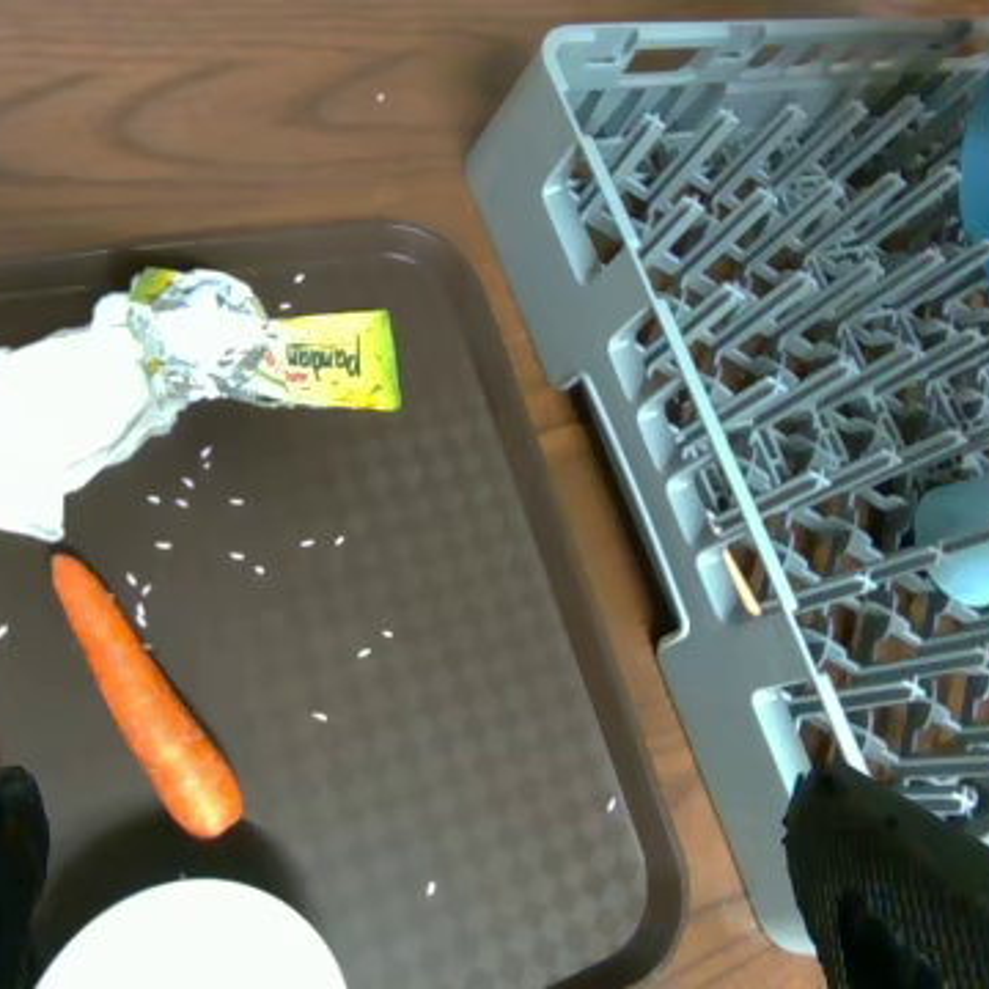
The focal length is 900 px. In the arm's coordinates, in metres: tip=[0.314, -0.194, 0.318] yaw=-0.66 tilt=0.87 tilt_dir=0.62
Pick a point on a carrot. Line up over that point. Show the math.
Carrot: at (179, 756)
Spot straight below the gripper: (167, 829)
Offset right in the image ~ 0.000 m
Offset up in the image ~ 0.028 m
Image right, in the arm's axes = (cos(yaw), sin(yaw)) = (cos(-0.66), sin(-0.66)) = (0.790, -0.613)
Image up, in the arm's axes = (-sin(yaw), cos(yaw)) = (0.613, 0.790)
Move = offset right * image right + offset up * image up = 0.000 * (0.790, -0.613) + 0.028 * (0.613, 0.790) = (0.017, 0.022) m
Target = tip + move = (0.314, -0.194) + (0.017, 0.022) = (0.331, -0.172) m
Distance to move = sqrt(0.017**2 + 0.022**2) = 0.028 m
Lined up already (within 0.02 m)? 0.028 >= 0.02, so no
